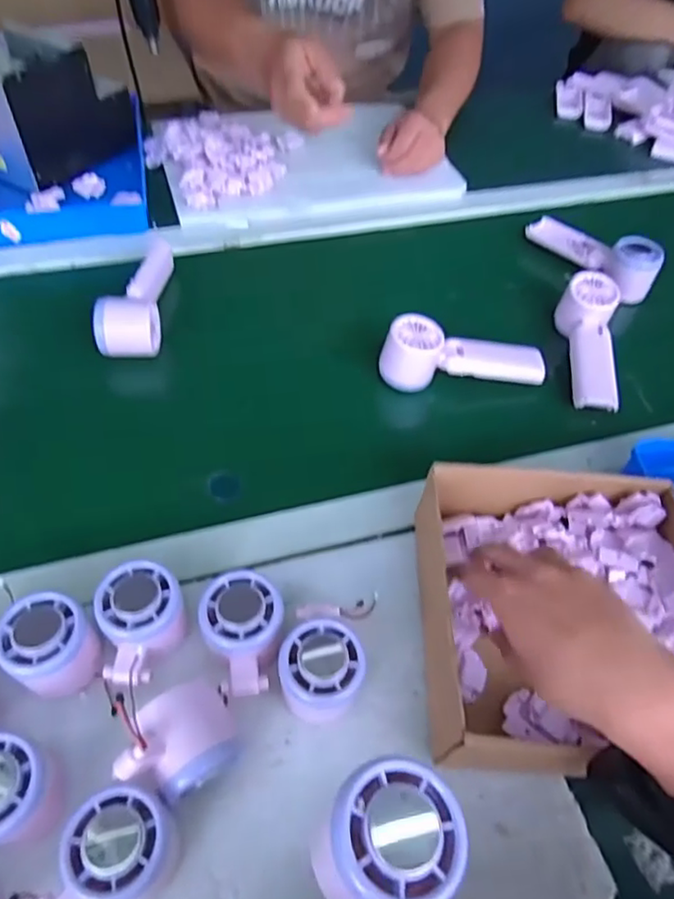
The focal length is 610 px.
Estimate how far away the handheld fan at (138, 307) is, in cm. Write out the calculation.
Endpoints: (158, 239), (137, 358)
Real size ≈ 12.9 cm
Size in pixels = √((158 − 137)² + (358 − 239)²) = 121 px
Distance = focal length × real size / size in pixels = 610 × 12.9 / 121 = 65.0 cm
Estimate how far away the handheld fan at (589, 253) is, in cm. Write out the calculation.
Endpoints: (531, 223), (644, 299)
Real size ≈ 16.8 cm
Size in pixels = √((644 − 531)² + (299 − 223)²) = 136 px
Distance = focal length × real size / size in pixels = 610 × 16.8 / 136 = 75.4 cm
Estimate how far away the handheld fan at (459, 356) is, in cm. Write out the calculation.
Endpoints: (385, 339), (541, 385)
Real size ≈ 16.6 cm
Size in pixels = √((541 − 385)² + (385 − 339)²) = 163 px
Distance = focal length × real size / size in pixels = 610 × 16.6 / 163 = 62.1 cm
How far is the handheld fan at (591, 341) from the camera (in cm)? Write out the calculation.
Endpoints: (587, 270), (586, 407)
Real size ≈ 14.6 cm
Size in pixels = √((587 − 586)² + (407 − 270)²) = 137 px
Distance = focal length × real size / size in pixels = 610 × 14.6 / 137 = 65.0 cm
